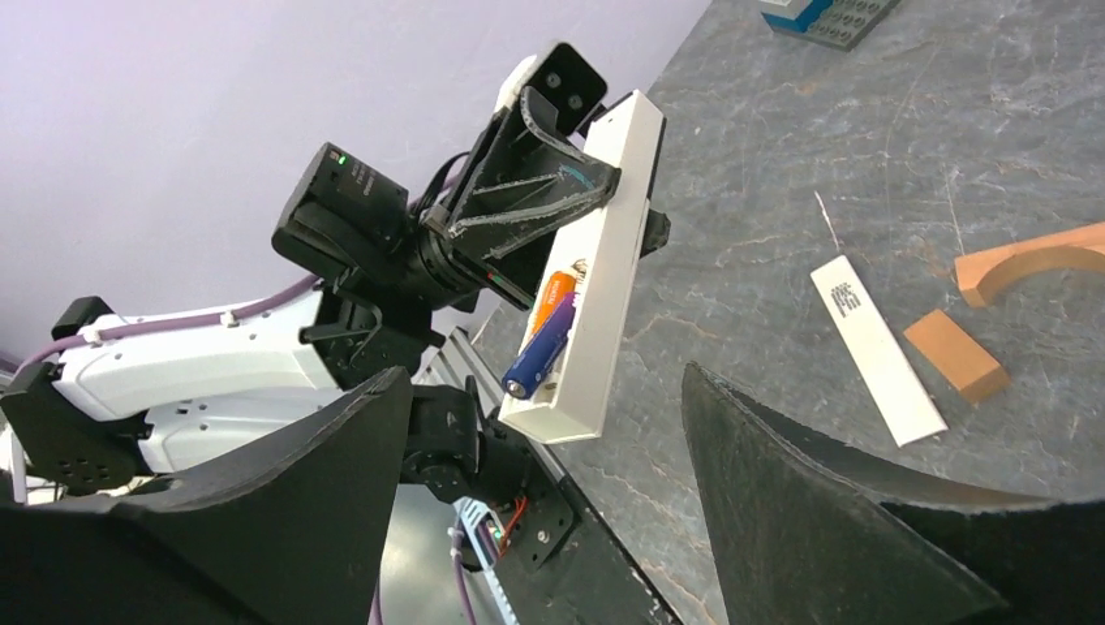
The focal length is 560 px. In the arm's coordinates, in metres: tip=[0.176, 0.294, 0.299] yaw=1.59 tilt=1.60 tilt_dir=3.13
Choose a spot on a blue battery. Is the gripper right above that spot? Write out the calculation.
Blue battery: pixel (523, 378)
Spot straight below the gripper: (912, 597)
Gap right in the picture ≈ -0.020 m
Gap up in the picture ≈ 0.015 m
Picture right, in the arm's axes = (cos(yaw), sin(yaw)) = (cos(1.59), sin(1.59)) = (-0.019, 1.000)
Picture up, in the arm's axes = (-sin(yaw), cos(yaw)) = (-1.000, -0.019)
Move = gap right × picture right + gap up × picture up = -0.020 × (-0.019, 1.000) + 0.015 × (-1.000, -0.019) = (-0.015, -0.020) m
Goal = tip + move = (0.176, 0.294) + (-0.015, -0.020) = (0.161, 0.274) m
Distance to move = √((-0.015)² + (-0.020)²) = 0.025 m
Lined up (within 0.02 m)? 0.025 ≥ 0.02, so no
